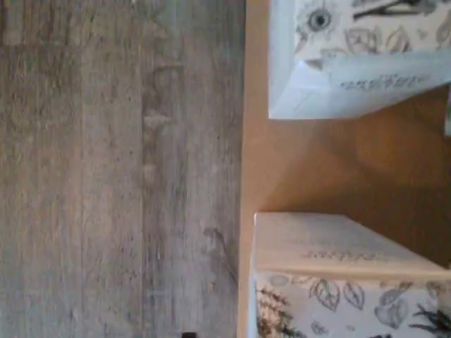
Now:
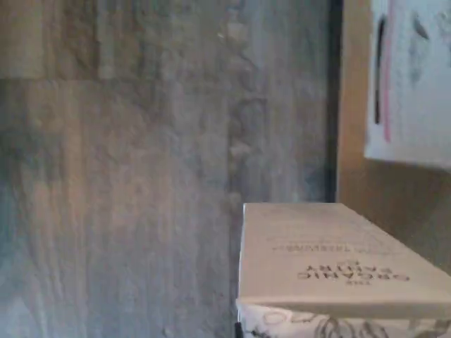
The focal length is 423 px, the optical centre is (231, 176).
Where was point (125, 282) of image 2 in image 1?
[29, 262]
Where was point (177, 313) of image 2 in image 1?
[86, 296]
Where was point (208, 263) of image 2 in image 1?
[120, 240]
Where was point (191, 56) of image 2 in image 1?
[102, 21]
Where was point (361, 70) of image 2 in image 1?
[264, 24]
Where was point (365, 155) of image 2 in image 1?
[269, 117]
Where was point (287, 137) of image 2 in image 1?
[204, 107]
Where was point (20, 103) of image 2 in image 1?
out of view
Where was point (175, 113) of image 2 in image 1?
[85, 79]
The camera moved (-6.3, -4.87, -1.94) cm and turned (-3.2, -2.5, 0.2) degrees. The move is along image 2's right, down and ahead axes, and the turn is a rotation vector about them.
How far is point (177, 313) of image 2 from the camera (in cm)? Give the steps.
Match in image 1: (86, 296)
Lens distortion: small
Corrected for the turn = (86, 296) rotated by (3.2, 2.5, -0.2) degrees = (109, 270)
Disparity in x = 109 - 177 = -68 px
Pixels from centre = 109 - 231 = -122 px
Depth = (focal length × move right - pixels from centre × move ahead) / disparity = (423 × (-6.3) - (-122) × (-1.94)) / (-68) = (-2664.9 - 236.68) / (-68) = -2901.58 / (-68) = 42.7 cm
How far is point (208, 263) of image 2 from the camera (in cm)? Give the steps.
Match in image 1: (120, 240)
Lens distortion: small
Corrected for the turn = (120, 240) rotated by (3.2, 2.5, -0.2) degrees = (140, 216)
Disparity in x = 140 - 208 = -68 px
Pixels from centre = 140 - 231 = -91 px
Depth = (focal length × move right - pixels from centre × move ahead) / disparity = (423 × (-6.3) - (-91) × (-1.94)) / (-68) = (-2664.9 - 176.54) / (-68) = -2841.44 / (-68) = 41.8 cm
